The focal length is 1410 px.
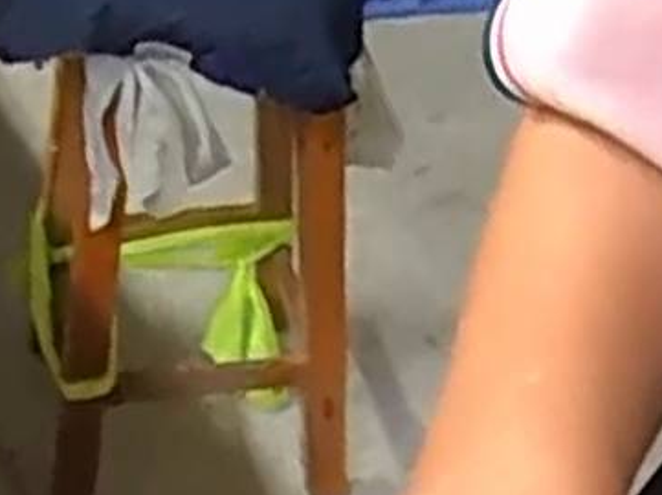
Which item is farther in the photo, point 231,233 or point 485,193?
point 485,193

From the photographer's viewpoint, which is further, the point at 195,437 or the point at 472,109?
the point at 472,109

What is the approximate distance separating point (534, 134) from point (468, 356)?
0.270 ft

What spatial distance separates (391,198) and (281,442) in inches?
16.36

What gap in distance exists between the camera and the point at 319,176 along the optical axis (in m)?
1.157

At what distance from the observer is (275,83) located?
0.998 m

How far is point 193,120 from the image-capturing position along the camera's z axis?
1.021m

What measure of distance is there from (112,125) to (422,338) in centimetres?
74.3

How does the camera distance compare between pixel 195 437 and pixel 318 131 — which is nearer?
pixel 318 131

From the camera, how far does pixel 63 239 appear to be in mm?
1383

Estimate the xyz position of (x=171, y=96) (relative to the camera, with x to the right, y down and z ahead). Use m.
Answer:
(-0.114, -0.108, 1.001)

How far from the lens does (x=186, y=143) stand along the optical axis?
103.3 centimetres

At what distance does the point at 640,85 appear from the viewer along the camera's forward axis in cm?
35.1

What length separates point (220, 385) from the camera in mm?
1313

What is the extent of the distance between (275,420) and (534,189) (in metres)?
1.090

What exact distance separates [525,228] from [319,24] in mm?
674

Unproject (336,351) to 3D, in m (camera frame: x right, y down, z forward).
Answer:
(0.004, 0.091, 1.256)

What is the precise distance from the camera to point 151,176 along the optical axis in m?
1.063

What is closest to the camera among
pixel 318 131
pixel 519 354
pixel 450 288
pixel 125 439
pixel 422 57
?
pixel 519 354

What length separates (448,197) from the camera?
182.4cm

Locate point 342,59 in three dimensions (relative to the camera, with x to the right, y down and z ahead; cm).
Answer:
(0.8, -13.7, 102.5)

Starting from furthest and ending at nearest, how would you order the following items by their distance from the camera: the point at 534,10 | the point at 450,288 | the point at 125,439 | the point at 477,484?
the point at 450,288 → the point at 125,439 → the point at 534,10 → the point at 477,484

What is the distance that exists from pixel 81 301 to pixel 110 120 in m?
0.213
